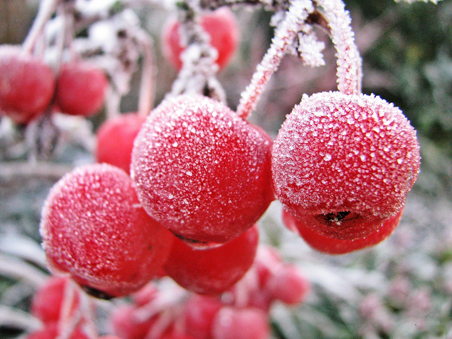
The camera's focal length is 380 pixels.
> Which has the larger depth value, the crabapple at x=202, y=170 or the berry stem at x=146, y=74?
the berry stem
